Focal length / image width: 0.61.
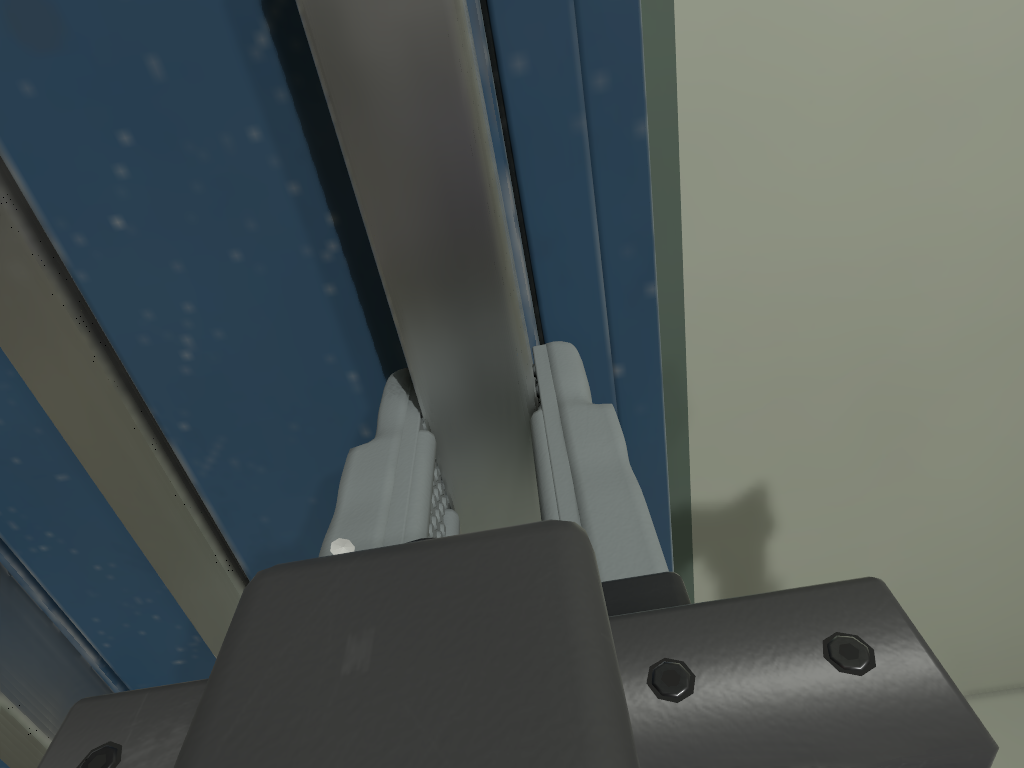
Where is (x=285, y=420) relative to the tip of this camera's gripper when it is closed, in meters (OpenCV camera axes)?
(-0.056, 0.005, 0.012)

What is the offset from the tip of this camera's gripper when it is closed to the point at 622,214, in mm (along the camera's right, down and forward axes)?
(37, -54, 26)

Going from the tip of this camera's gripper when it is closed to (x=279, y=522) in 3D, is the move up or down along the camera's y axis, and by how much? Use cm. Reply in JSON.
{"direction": "down", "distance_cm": 3.7}

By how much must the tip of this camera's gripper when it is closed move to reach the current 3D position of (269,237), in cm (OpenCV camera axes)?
(-5.0, -3.8, -1.5)

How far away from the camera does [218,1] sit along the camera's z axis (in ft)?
0.392

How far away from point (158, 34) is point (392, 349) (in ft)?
0.261

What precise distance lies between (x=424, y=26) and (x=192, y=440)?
5.02 inches

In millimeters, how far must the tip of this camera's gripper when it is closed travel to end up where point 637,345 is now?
70

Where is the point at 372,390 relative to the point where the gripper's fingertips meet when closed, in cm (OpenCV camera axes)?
(-3.1, -0.3, 0.8)

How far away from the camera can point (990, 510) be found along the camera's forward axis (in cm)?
90.7

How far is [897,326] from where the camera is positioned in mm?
740

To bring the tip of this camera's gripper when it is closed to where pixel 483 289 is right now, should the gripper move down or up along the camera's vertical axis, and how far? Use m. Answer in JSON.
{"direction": "up", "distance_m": 0.022}

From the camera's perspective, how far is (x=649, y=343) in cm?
20.7

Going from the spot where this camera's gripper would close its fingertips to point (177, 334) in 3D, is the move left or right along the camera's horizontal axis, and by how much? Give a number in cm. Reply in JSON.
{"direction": "left", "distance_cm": 7.7}

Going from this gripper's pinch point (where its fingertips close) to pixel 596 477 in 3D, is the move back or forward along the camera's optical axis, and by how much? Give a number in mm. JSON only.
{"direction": "back", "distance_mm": 53}

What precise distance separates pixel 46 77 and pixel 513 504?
12.9cm

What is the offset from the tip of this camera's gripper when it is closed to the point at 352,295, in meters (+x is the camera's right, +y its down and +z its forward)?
(-0.033, -0.026, -0.006)

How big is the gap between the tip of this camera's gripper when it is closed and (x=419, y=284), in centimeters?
5.0

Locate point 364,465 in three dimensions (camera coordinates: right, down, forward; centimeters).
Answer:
(-2.8, 1.5, 12.0)

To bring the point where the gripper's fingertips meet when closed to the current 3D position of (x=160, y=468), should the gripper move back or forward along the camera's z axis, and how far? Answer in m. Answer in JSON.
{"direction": "forward", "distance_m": 0.024}
